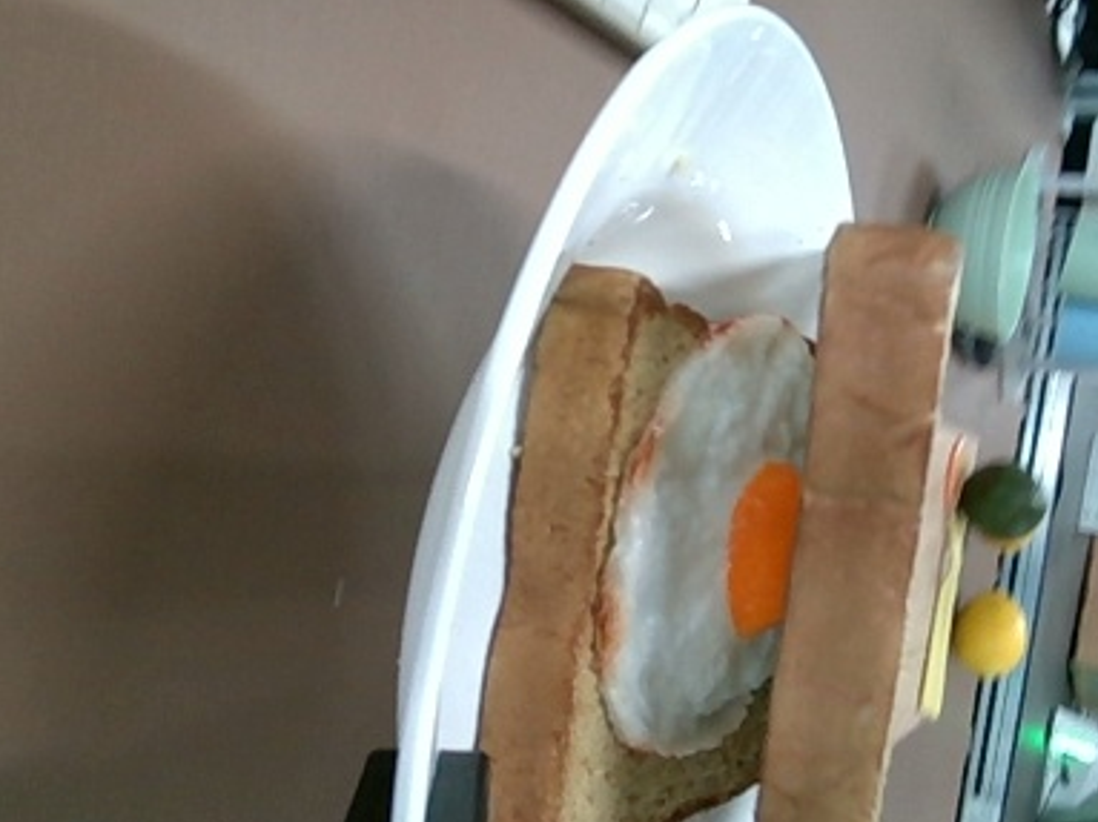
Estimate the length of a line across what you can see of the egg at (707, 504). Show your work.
Physical size: about 7.2 cm
Edge pixels: (672, 755), (733, 321)
Size in pixels = sqrt((733 - 672)^2 + (755 - 321)^2) = 438 px
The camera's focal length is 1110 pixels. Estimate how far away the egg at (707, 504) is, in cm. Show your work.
Depth = focal length * physical size / size in pixels = 1110 * 7.2 / 438 = 18.2 cm
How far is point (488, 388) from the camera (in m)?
0.139
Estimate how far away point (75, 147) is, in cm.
19.1
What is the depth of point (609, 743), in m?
0.176
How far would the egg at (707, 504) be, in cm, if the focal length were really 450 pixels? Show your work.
Depth = focal length * physical size / size in pixels = 450 * 7.2 / 438 = 7.4 cm
